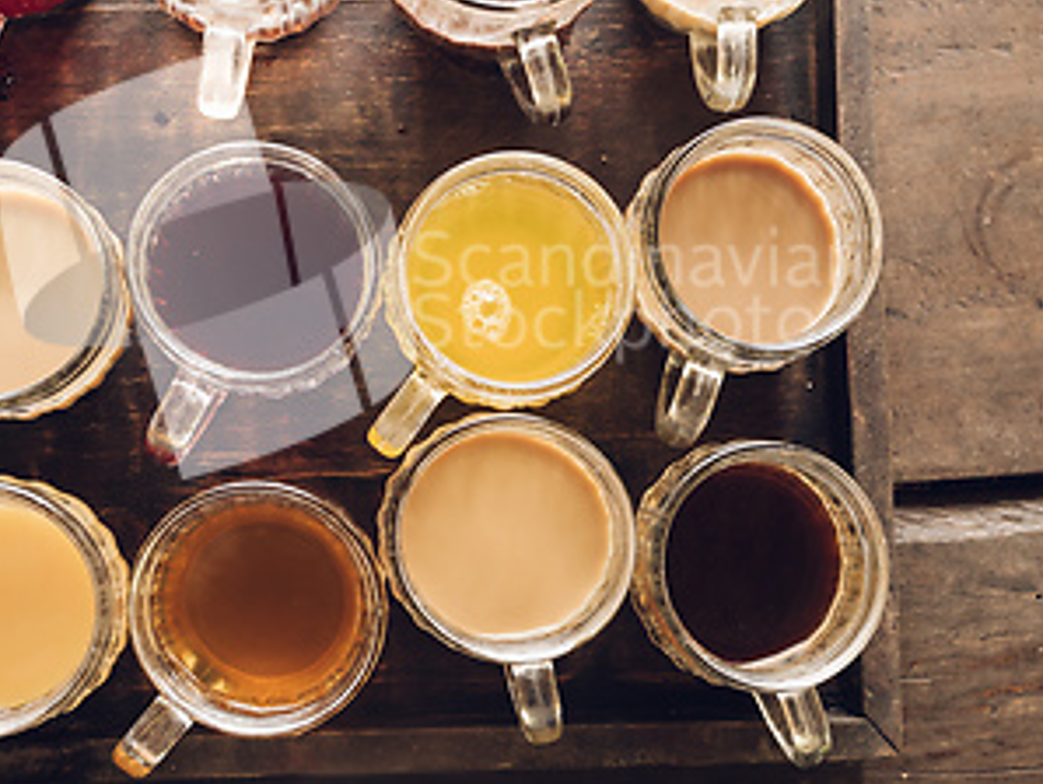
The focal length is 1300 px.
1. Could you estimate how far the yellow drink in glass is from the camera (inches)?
11.6 in.
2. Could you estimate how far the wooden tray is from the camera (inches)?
12.0 in.
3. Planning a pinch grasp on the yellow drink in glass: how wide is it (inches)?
1.9 in or so.
